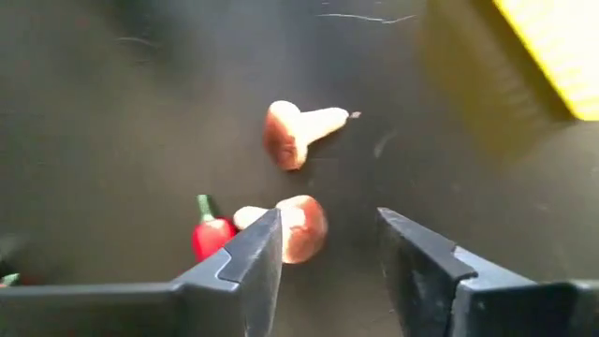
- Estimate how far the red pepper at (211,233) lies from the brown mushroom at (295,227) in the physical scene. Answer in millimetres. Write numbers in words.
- Thirty-six millimetres.
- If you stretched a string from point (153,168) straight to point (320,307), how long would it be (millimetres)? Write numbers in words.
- One hundred one millimetres.
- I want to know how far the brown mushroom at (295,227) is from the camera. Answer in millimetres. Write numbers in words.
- One hundred thirty-three millimetres.
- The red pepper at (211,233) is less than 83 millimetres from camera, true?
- No.
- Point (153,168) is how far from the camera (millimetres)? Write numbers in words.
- One hundred forty-five millimetres.
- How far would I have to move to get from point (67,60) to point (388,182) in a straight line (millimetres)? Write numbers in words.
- One hundred sixty-nine millimetres.
